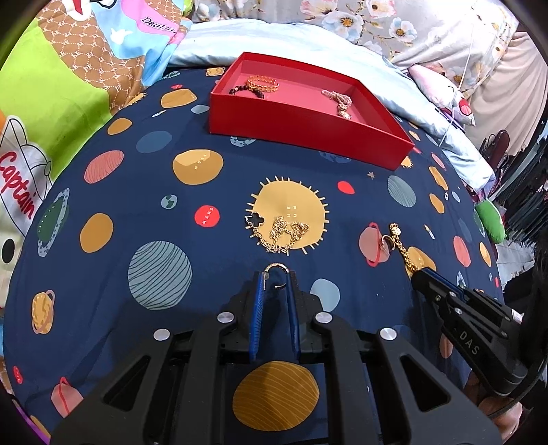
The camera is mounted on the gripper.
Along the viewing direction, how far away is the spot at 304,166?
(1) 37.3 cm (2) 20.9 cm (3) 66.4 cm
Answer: 2
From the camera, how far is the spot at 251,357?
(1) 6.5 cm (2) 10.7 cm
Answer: 1
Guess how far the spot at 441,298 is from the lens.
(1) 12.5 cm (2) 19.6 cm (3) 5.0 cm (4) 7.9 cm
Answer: 1
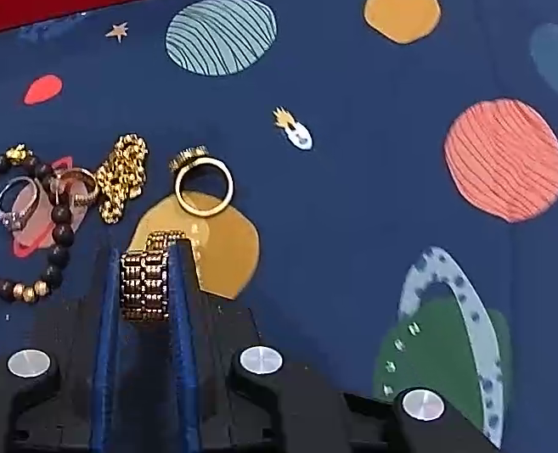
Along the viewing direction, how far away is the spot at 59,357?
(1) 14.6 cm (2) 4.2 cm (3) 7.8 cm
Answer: 3
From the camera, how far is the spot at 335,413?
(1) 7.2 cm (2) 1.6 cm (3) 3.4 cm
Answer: 1
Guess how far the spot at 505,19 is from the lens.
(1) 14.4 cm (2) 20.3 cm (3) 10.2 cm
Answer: 2
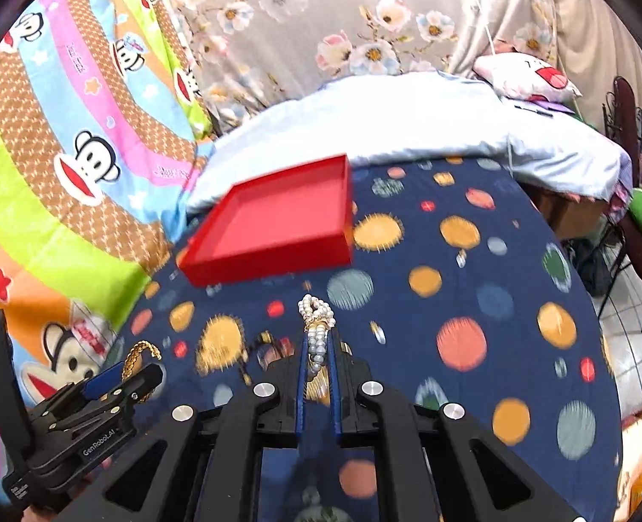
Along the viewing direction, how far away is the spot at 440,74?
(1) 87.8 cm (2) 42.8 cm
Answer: 1
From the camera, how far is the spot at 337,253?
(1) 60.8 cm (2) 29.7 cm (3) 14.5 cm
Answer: 2
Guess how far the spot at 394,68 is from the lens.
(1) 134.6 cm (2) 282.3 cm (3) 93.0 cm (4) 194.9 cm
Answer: 3
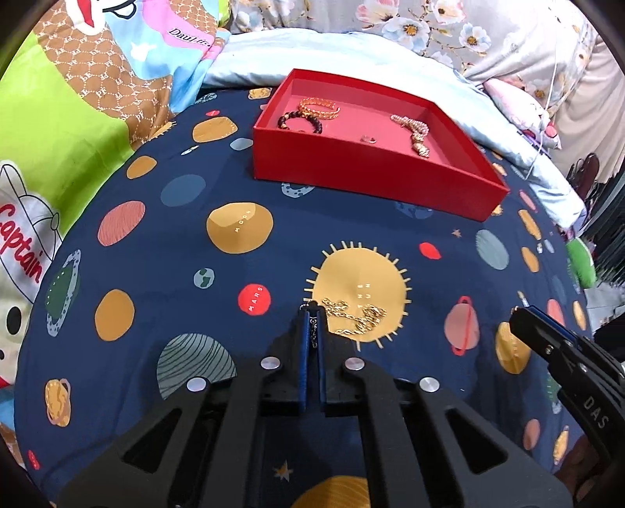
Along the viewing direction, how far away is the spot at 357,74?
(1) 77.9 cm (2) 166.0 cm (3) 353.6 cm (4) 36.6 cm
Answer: 4
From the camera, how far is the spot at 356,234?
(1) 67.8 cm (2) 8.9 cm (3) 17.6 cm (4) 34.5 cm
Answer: 3
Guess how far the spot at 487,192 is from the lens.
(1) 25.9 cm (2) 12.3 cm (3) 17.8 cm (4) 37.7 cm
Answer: 3
